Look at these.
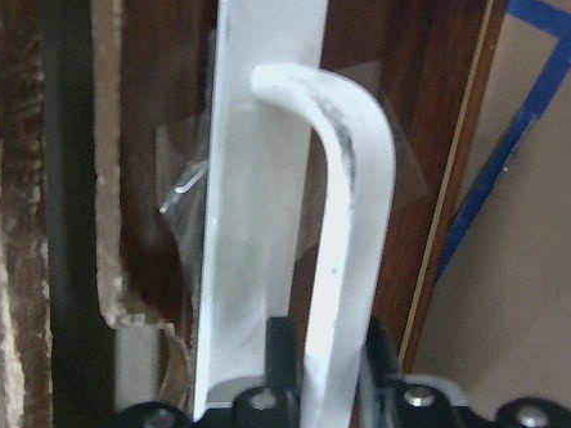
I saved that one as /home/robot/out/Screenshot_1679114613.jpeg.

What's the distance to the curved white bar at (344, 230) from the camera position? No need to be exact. 11 centimetres
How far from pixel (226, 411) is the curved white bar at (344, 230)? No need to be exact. 4 centimetres
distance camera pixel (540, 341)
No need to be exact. 27 centimetres
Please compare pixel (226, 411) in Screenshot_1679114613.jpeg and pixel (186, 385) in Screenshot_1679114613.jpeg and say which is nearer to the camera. pixel (226, 411) in Screenshot_1679114613.jpeg
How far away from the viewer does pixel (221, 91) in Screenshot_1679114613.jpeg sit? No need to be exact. 12 centimetres
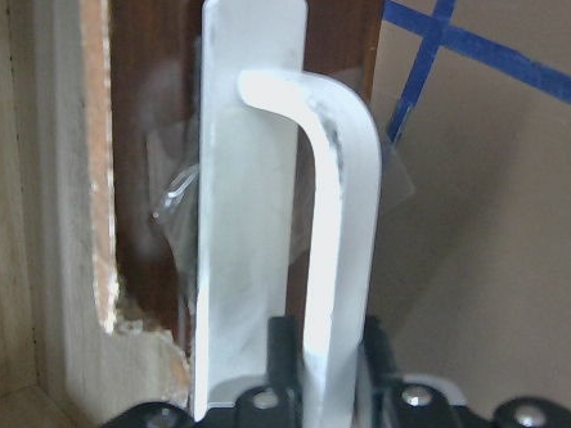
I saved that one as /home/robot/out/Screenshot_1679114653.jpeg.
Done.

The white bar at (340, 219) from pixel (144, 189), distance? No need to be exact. 4 centimetres
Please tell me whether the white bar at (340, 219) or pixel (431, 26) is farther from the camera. pixel (431, 26)
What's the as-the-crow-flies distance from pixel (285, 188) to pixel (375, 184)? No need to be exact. 3 centimetres
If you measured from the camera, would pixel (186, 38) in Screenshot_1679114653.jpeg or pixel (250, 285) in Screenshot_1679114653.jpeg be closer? pixel (186, 38) in Screenshot_1679114653.jpeg
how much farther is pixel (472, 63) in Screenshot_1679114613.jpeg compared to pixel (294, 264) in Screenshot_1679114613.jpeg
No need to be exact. 10 centimetres
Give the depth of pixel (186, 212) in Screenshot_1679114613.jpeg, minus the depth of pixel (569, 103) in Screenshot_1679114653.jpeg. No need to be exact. -12 centimetres
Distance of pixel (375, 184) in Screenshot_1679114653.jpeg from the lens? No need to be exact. 12 centimetres
